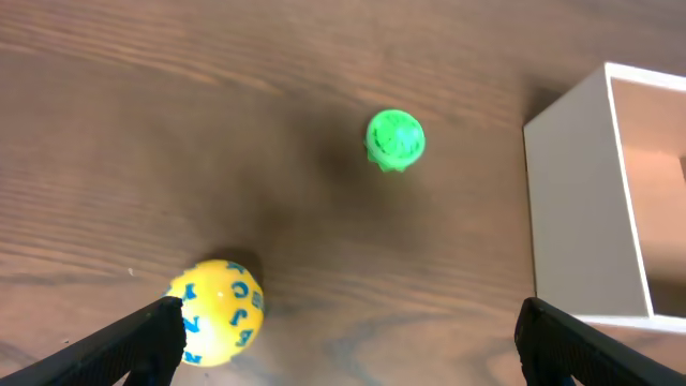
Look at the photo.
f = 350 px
* **left or right from the fingertips to the yellow ball at column 218, row 311:** left
* **lens-to-yellow ball at column 218, row 311 distance:** 20 cm
